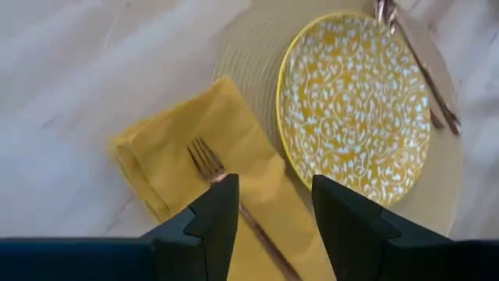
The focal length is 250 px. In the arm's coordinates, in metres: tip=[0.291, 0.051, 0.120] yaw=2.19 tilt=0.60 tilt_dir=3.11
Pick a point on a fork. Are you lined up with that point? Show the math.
Fork: at (204, 161)
Going straight down, the gripper lands at: (207, 180)
Offset right in the picture ~ -0.006 m
Offset up in the picture ~ 0.016 m
Picture right, in the arm's axes = (cos(yaw), sin(yaw)) = (cos(2.19), sin(2.19)) = (-0.580, 0.814)
Picture up, in the arm's axes = (-sin(yaw), cos(yaw)) = (-0.814, -0.580)
Move = offset right * picture right + offset up * picture up = -0.006 * (-0.580, 0.814) + 0.016 * (-0.814, -0.580) = (-0.010, -0.014) m
Goal = tip + move = (0.291, 0.051) + (-0.010, -0.014) = (0.281, 0.037) m
Distance to move = sqrt((-0.010)**2 + (-0.014)**2) = 0.017 m
Lined up (within 0.02 m)? 0.017 < 0.02, so yes
